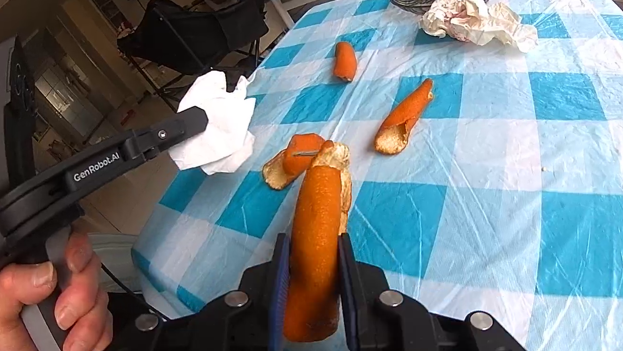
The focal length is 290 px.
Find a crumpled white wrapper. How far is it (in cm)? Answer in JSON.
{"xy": [476, 16], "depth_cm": 20.2}
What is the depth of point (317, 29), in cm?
39.4
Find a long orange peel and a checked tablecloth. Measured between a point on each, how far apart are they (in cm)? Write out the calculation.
Long orange peel: at (318, 228), depth ≈ 11.6 cm
Checked tablecloth: at (552, 148), depth ≈ 12.7 cm
Offset in the image plane ≈ 14.0 cm
Depth offset = 12.7 - 11.6 = 1.1 cm
Straight-line distance = sqrt(offset in the image plane^2 + depth offset^2) = sqrt(14.0^2 + 1.1^2) = 14.0 cm
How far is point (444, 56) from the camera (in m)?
0.226
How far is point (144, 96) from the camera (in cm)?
306.1
